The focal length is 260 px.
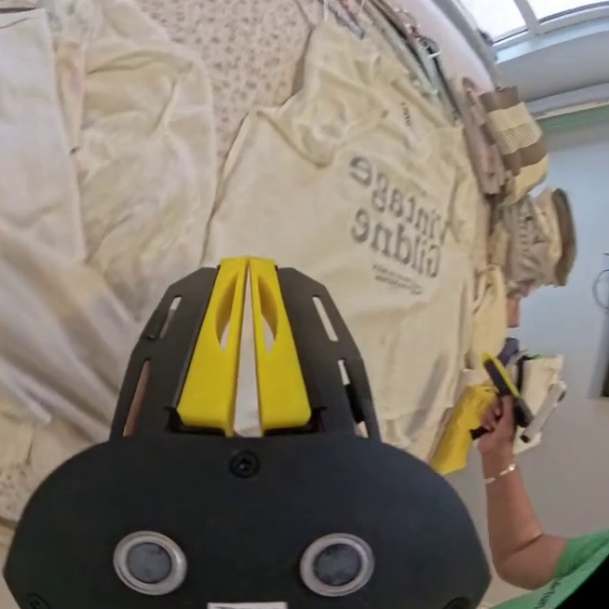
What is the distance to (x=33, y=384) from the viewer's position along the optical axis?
116mm

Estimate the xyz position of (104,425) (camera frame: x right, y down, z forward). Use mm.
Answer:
(-159, 110, 169)

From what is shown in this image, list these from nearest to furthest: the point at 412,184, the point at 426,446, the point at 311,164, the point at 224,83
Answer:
the point at 224,83
the point at 311,164
the point at 412,184
the point at 426,446

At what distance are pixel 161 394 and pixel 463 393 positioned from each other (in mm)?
824

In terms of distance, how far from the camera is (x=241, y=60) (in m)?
0.244

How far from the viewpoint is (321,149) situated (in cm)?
33.4

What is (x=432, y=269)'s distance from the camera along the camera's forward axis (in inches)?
21.09

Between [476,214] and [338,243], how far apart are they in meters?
0.644

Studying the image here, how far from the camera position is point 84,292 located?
0.147 meters

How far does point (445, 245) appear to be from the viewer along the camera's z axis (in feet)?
1.876

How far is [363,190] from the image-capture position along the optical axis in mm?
381

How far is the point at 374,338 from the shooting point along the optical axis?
0.436 m

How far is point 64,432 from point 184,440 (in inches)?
7.86

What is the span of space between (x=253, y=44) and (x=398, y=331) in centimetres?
52.4

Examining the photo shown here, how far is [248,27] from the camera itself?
0.236 metres

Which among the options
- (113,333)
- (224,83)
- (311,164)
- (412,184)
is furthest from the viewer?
(412,184)

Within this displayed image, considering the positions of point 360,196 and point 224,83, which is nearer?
point 224,83

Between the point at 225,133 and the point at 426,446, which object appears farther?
the point at 426,446

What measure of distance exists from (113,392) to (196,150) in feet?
0.806

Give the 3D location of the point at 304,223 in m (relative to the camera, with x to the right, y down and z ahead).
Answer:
(0.002, -0.103, 0.324)

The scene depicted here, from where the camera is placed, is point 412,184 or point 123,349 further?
point 412,184

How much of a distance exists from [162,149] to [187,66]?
10.5 centimetres

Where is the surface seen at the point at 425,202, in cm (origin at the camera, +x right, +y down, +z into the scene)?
(26.1, -20.1, 50.1)
